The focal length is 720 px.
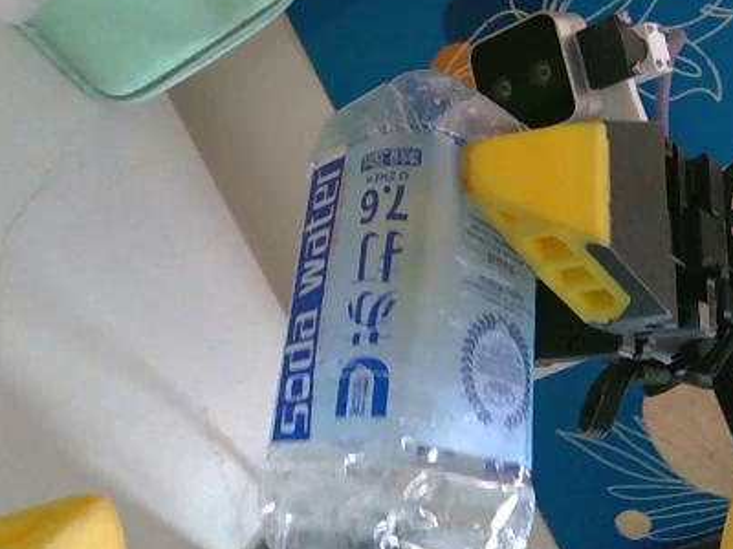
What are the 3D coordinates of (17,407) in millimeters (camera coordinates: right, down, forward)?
(-207, 79, 440)

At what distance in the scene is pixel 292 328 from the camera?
191mm

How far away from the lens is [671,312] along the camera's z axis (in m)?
0.189

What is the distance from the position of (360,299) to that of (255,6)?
1.430 feet

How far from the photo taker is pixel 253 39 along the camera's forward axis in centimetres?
74.6

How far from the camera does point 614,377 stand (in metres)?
0.263

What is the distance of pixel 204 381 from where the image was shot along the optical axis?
1.946 ft

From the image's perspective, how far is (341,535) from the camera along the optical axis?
0.159m

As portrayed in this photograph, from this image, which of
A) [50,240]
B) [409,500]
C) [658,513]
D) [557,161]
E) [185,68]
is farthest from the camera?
[658,513]

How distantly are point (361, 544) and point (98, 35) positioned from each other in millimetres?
526

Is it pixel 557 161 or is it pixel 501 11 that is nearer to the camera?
pixel 557 161

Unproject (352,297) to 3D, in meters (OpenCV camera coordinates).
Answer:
(-0.003, 0.006, 0.177)

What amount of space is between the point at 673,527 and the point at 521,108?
63.0 cm

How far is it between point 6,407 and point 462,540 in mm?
360

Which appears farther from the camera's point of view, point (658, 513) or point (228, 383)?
point (658, 513)

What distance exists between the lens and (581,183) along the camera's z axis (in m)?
0.176

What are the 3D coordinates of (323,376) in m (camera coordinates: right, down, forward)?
(-0.010, 0.024, 0.174)

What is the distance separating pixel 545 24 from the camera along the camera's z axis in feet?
0.842

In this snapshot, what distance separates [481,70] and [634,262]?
12.4 cm

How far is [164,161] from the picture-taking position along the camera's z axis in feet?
2.197

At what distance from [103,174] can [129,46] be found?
10.4 cm

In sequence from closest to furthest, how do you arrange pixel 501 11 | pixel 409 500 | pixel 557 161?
pixel 409 500, pixel 557 161, pixel 501 11
